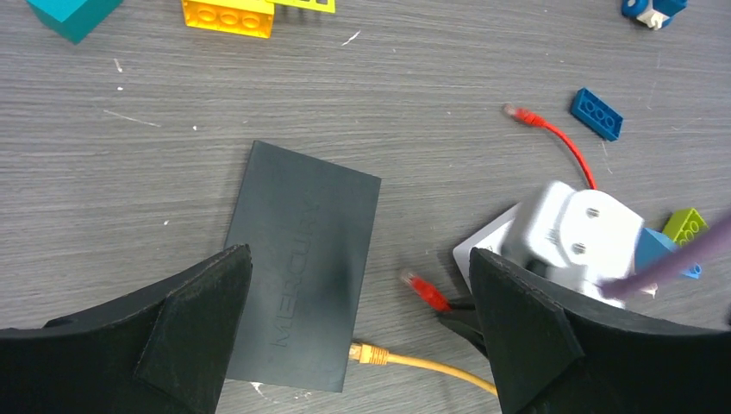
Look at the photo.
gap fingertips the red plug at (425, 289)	16.0 centimetres
